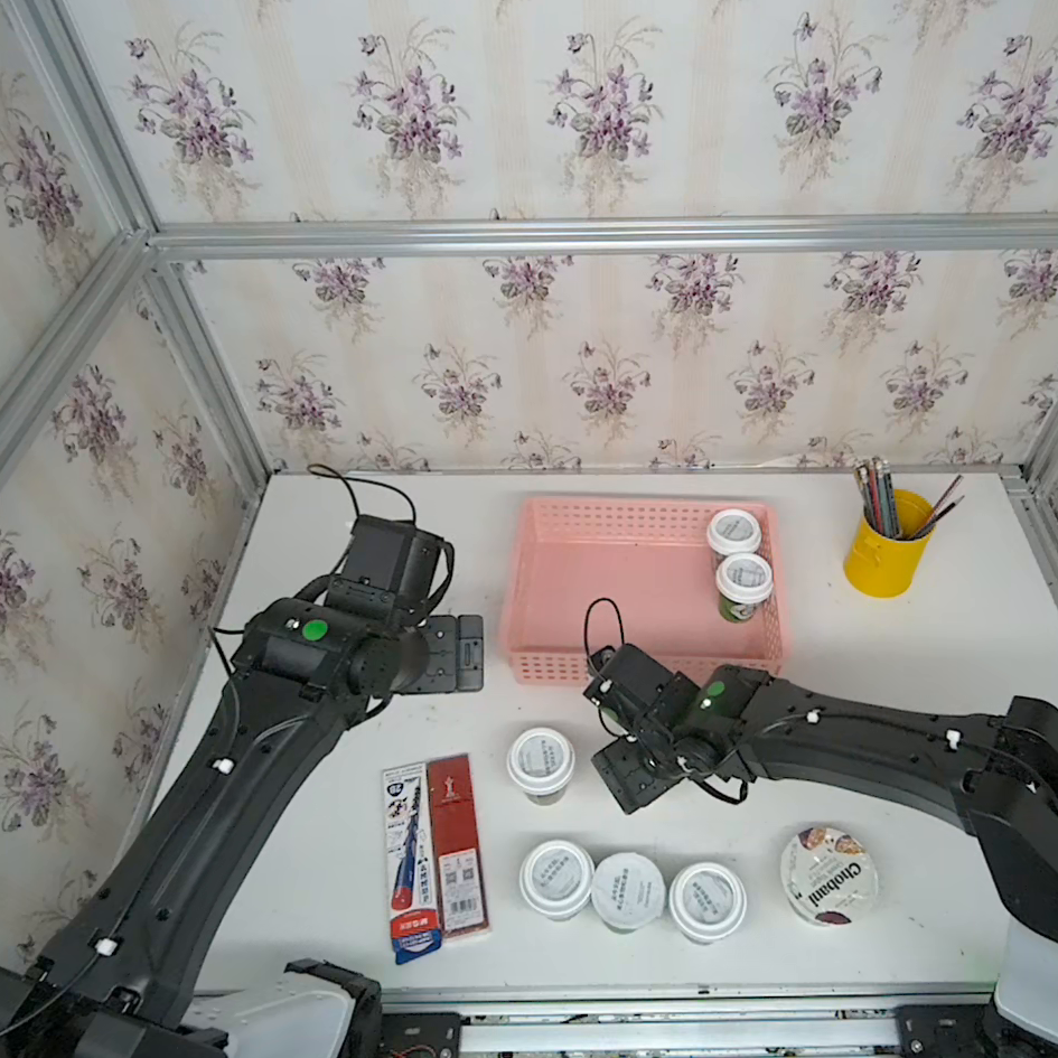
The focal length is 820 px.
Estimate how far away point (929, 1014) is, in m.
0.766
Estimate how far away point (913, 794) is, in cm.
52.0
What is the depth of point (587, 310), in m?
1.076
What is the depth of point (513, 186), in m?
0.949
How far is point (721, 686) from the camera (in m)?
0.642
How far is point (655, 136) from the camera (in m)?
0.912
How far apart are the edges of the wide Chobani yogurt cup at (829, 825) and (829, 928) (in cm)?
9.5
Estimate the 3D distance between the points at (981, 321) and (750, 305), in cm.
31.2
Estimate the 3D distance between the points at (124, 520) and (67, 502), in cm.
9.2
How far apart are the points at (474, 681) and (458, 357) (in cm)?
57.5
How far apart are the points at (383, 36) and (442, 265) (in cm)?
25.6
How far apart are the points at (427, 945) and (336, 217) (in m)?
0.814
